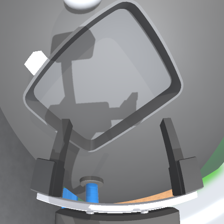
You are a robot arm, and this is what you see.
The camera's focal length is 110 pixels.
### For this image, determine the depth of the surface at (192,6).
The estimated depth of the surface at (192,6) from the camera is 4.3 in.

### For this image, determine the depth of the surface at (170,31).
The estimated depth of the surface at (170,31) from the camera is 5.6 in.

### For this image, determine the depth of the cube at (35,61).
The estimated depth of the cube at (35,61) from the camera is 5.2 in.

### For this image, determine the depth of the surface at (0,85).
The estimated depth of the surface at (0,85) from the camera is 6.3 in.

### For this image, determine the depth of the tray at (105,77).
The estimated depth of the tray at (105,77) from the camera is 7.1 in.

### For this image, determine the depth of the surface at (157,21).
The estimated depth of the surface at (157,21) from the camera is 5.3 in.

